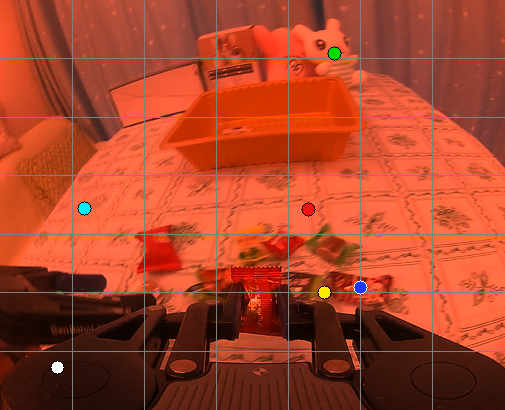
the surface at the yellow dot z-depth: 20 centimetres
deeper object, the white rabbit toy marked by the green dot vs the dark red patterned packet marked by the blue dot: the white rabbit toy
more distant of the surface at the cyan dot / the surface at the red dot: the surface at the cyan dot
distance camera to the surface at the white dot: 4 centimetres
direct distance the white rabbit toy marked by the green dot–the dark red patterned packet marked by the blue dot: 52 centimetres
